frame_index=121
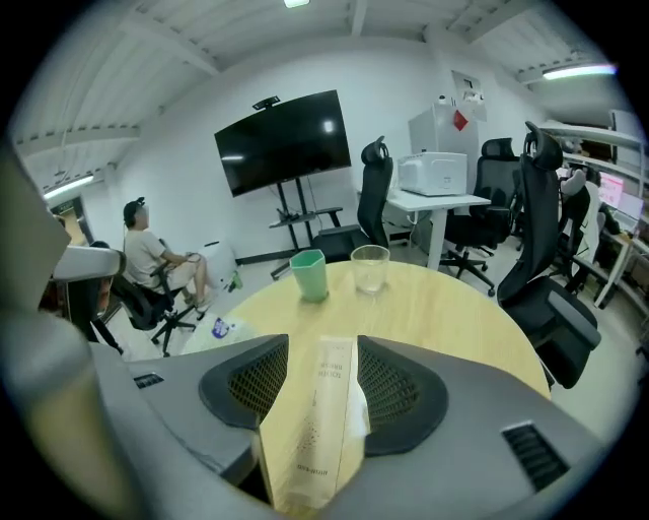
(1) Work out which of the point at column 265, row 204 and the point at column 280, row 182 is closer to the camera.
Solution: The point at column 280, row 182
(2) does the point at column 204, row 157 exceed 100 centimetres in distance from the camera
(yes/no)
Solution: Yes
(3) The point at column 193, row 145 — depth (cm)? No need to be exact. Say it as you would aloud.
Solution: One hundred ninety centimetres
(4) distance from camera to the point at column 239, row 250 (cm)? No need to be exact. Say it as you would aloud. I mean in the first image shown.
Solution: Two hundred ninety centimetres
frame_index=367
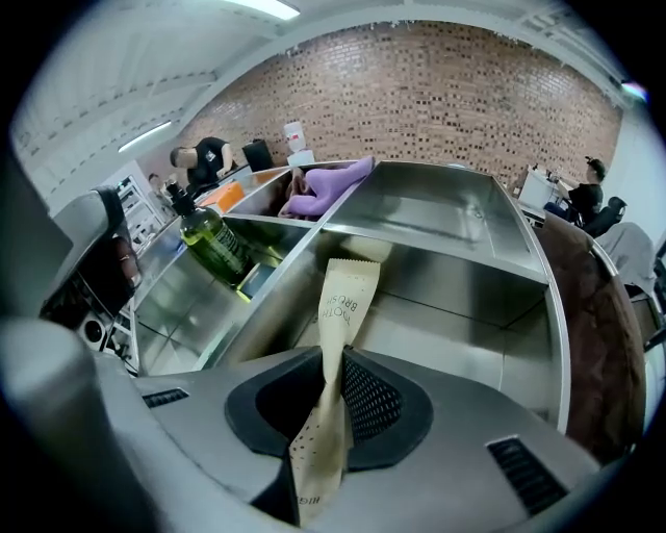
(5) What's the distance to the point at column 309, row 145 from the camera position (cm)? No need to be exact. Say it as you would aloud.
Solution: Two hundred sixty-three centimetres
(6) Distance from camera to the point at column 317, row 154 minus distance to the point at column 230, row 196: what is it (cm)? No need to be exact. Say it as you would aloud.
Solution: Two hundred twenty-eight centimetres
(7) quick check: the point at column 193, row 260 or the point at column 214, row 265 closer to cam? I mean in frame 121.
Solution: The point at column 193, row 260
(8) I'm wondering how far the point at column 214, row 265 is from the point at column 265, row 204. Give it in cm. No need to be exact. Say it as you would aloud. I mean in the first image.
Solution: One hundred thirty-two centimetres
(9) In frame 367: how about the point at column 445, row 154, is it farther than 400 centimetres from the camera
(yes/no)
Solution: No
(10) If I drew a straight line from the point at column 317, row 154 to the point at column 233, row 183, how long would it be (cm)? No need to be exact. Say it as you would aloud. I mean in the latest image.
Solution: Three hundred four centimetres
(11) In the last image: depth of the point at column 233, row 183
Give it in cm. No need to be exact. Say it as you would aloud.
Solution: Forty-eight centimetres
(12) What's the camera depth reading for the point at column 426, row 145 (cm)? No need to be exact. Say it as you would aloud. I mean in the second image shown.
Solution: One hundred eighty-nine centimetres
